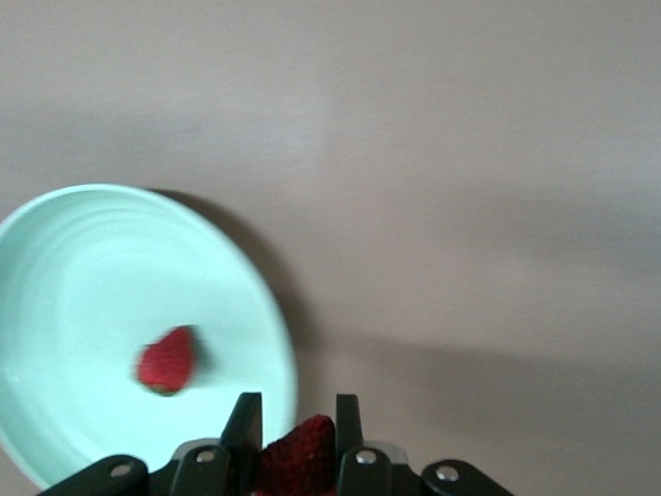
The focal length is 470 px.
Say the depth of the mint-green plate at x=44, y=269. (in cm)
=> 27.3 cm.
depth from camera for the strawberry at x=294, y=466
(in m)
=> 0.137 m.
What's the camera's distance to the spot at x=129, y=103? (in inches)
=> 10.0 in.
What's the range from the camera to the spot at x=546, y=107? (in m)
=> 0.211 m.
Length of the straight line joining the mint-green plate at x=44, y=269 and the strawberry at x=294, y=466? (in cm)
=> 21.4 cm.
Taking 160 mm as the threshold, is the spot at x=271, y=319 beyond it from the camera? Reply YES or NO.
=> YES.
